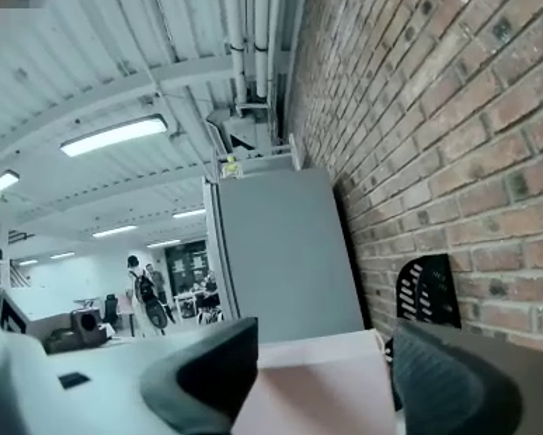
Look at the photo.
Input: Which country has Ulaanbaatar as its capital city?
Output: Mongolia
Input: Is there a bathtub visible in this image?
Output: No, there is not.
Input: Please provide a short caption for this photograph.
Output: Robot gripper in an industrial-style workspace
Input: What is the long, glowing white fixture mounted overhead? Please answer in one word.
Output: Light
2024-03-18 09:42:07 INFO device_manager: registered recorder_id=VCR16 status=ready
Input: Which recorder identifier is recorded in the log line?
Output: VCR16
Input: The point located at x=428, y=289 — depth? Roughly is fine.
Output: 14 inches
